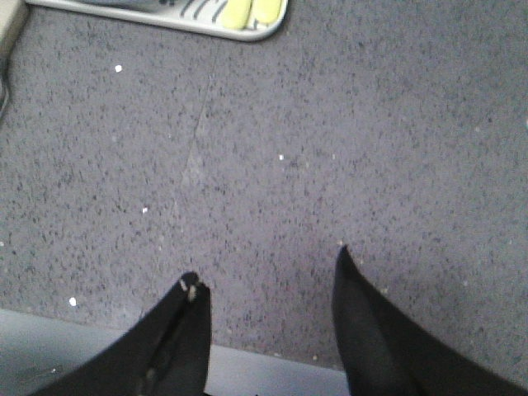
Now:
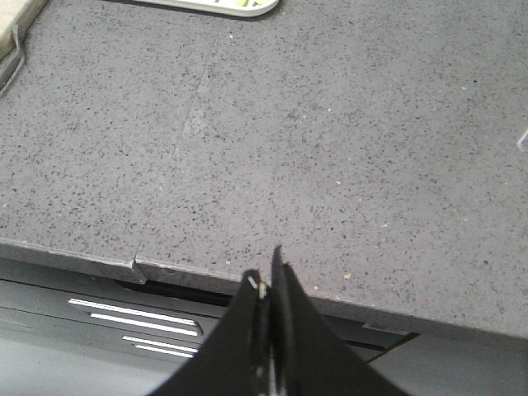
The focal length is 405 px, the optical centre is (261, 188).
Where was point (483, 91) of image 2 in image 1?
[499, 133]
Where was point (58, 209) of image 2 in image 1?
[59, 273]
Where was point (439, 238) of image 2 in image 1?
[439, 306]
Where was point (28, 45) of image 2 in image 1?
[11, 77]
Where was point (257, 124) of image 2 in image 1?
[258, 173]
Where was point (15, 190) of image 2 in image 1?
[14, 252]
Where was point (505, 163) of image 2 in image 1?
[511, 220]
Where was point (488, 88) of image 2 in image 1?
[502, 128]
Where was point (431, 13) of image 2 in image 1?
[447, 31]
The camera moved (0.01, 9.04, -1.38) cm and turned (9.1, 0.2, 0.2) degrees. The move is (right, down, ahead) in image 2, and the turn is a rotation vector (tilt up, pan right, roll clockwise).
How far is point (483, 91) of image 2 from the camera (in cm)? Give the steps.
Match in image 1: (499, 133)
Lens distortion: small
Corrected for the turn = (499, 133) rotated by (-9.1, -0.2, -0.2) degrees = (495, 197)
Disparity in y = 197 − 91 = 106 px
Pixels from centre = 197 − 188 = 9 px
Depth = (focal length × move down − pixels from centre × move ahead) / disparity = (405 × 9.04 − 9 × (-1.38)) / 106 = (3661.2 − (-12.42)) / 106 = 3673.62 / 106 = 34.7 cm
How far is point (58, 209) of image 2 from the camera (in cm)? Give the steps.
Match in image 1: (59, 273)
Lens distortion: small
Corrected for the turn = (59, 273) rotated by (-9.1, -0.2, -0.2) degrees = (48, 344)
Disparity in y = 344 − 209 = 135 px
Pixels from centre = 344 − 188 = 156 px
Depth = (focal length × move down − pixels from centre × move ahead) / disparity = (405 × 9.04 − 156 × (-1.38)) / 135 = (3661.2 − (-215.28)) / 135 = 3876.48 / 135 = 28.7 cm
